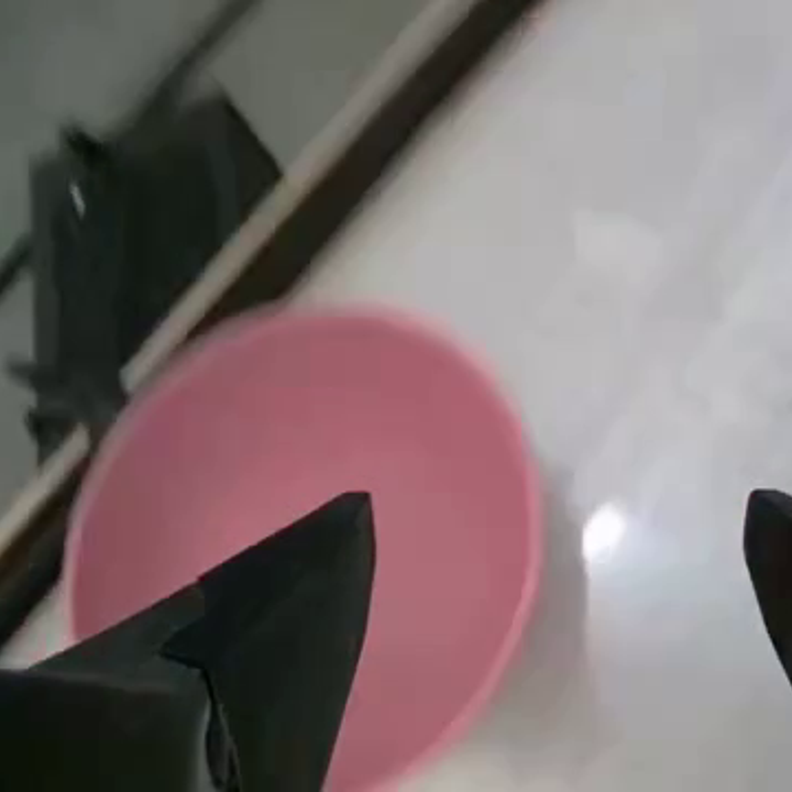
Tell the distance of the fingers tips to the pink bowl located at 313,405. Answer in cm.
around 18.7 centimetres
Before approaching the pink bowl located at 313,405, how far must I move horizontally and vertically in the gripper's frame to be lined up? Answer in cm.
8.1 centimetres left, 4.1 centimetres down
